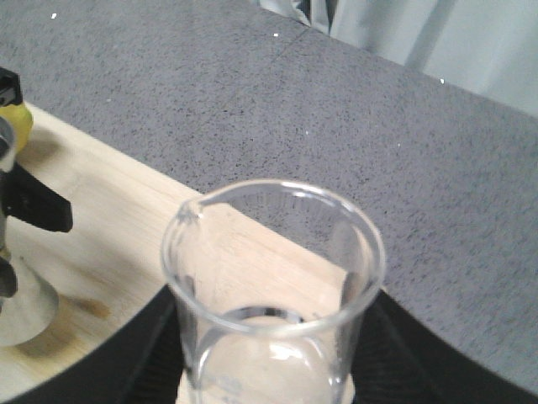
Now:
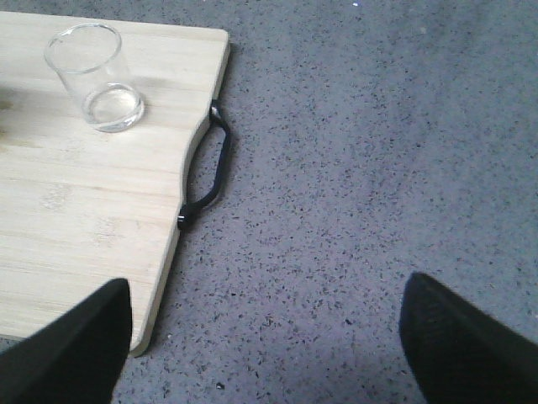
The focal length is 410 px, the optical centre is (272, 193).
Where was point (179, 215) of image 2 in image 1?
out of view
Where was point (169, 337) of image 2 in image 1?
out of view
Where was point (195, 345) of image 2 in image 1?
out of view
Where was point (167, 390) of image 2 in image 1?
out of view
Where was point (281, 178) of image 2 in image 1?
out of view
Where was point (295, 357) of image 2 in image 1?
out of view
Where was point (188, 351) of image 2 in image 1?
out of view
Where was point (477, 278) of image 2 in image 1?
out of view
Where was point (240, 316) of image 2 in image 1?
out of view
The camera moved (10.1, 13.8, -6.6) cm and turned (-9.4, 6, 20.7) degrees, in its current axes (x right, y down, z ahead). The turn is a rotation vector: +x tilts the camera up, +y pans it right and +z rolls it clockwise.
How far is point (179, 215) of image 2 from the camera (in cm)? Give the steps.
Same point in image 1: out of view, so can't triangulate
Estimated depth ≈ 27.3 cm
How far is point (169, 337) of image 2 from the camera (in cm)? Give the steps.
Same point in image 1: out of view, so can't triangulate
Estimated depth ≈ 24.6 cm
